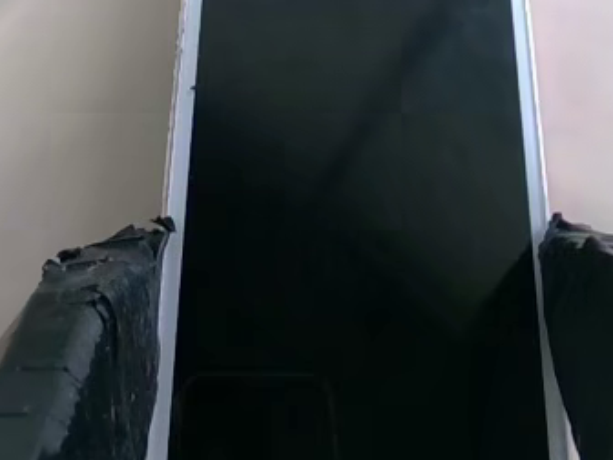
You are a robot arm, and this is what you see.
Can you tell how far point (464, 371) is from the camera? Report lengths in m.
0.095

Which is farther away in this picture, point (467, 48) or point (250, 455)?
point (467, 48)

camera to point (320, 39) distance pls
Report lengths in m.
0.109

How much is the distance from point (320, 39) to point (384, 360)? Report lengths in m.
0.049

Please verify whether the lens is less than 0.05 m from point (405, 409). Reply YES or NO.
NO.

